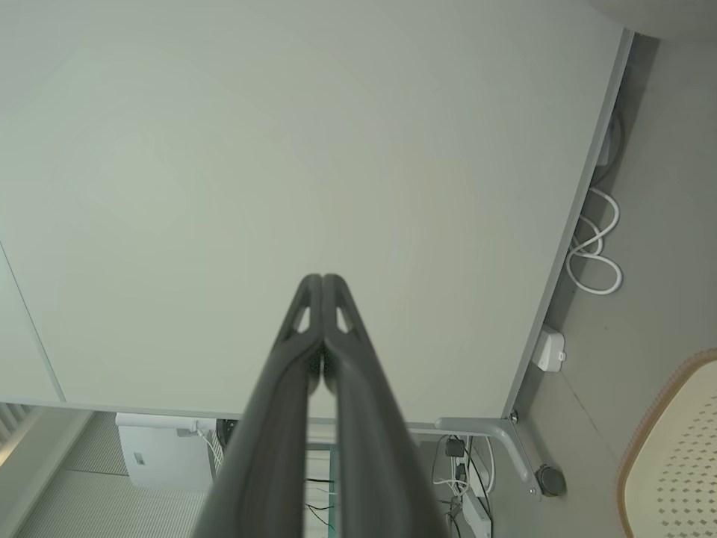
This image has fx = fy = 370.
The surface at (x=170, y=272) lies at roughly 74.3 cm from the camera.
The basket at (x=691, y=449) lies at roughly 45.0 cm from the camera.
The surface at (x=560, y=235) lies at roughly 74.5 cm from the camera.
